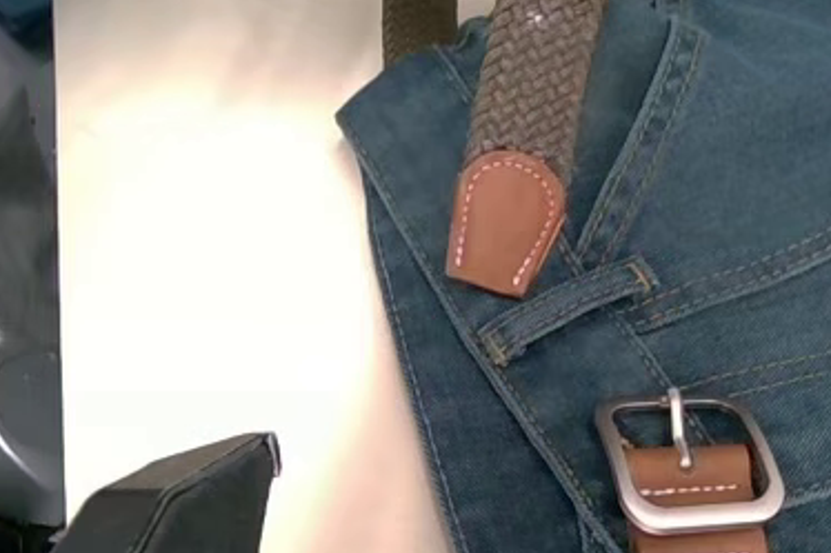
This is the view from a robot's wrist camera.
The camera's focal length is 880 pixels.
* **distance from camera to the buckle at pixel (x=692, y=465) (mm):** 210
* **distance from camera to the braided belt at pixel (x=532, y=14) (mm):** 237
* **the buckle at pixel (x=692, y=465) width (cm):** 3.8
